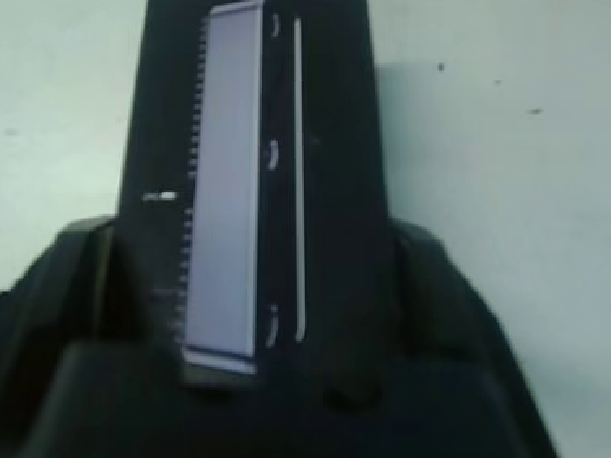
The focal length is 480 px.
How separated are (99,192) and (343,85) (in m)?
0.106

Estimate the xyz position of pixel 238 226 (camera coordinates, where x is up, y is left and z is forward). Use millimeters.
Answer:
(1, 14, 97)

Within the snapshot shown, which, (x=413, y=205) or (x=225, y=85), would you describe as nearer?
(x=225, y=85)

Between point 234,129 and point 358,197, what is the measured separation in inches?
1.22

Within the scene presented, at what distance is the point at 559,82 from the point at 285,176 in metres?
0.117

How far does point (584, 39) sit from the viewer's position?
0.174 m

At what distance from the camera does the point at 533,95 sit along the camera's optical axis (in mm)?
172

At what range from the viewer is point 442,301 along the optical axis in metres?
0.086

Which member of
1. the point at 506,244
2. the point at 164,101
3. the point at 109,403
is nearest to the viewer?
the point at 109,403

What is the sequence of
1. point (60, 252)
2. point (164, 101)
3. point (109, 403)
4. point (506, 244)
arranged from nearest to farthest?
point (109, 403), point (60, 252), point (164, 101), point (506, 244)

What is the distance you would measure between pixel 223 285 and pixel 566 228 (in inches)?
4.88

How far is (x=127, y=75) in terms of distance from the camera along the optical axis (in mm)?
177

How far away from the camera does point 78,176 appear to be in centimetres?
17.3

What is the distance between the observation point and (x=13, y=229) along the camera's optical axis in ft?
0.562

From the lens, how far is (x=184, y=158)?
0.340 ft

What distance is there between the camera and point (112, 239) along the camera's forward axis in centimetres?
9.7

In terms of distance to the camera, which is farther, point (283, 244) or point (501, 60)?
point (501, 60)

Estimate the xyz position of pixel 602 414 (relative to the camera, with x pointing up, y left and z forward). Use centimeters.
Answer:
(-5.9, -9.2, 15.9)

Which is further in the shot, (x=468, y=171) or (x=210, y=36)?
(x=468, y=171)

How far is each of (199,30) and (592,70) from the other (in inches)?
5.11

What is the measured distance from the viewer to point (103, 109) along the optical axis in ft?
0.578

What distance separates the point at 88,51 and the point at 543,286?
18.1 centimetres

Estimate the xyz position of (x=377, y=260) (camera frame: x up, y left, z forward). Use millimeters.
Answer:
(-6, -14, 95)
